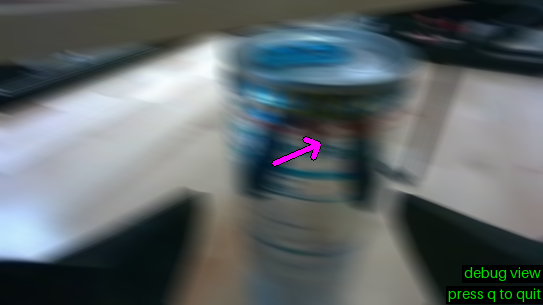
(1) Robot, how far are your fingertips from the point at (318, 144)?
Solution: About 4.9 cm.
